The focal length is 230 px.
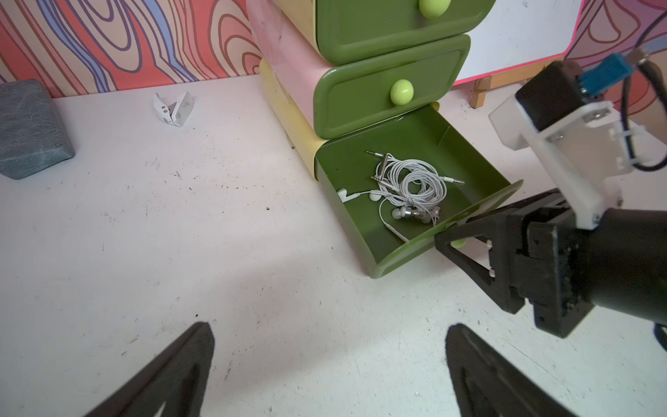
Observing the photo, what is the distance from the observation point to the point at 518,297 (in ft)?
0.560

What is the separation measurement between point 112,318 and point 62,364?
0.042 meters

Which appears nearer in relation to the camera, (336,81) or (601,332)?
(336,81)

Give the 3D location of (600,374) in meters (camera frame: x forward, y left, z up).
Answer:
(0.222, -0.254, -0.152)

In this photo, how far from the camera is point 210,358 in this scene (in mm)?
91

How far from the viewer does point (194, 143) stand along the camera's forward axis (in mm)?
346

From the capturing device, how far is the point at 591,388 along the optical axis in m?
0.216

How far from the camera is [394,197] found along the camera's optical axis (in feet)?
1.015

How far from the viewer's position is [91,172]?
30.7cm

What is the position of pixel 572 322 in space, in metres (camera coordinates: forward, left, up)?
(0.145, -0.148, -0.069)

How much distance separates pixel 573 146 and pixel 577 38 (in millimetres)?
685

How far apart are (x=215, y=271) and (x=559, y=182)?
30.0cm

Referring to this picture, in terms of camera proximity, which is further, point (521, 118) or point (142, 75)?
point (142, 75)

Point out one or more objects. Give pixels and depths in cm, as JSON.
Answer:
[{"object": "worktop", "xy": [145, 235], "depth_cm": 26.7}]

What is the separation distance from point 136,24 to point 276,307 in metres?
0.466

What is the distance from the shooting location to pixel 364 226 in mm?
289

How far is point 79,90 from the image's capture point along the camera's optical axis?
0.404 m

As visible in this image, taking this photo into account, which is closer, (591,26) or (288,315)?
(288,315)
